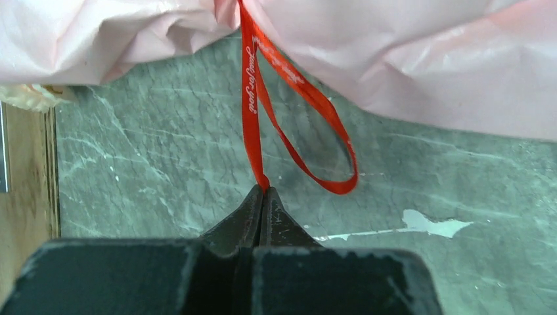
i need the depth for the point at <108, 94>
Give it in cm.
24.8
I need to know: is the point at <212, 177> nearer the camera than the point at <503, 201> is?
Nope
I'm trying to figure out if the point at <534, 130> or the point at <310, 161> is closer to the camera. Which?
point at <534, 130>
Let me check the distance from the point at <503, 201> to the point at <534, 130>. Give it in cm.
3.7
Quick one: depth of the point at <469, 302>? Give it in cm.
15.3
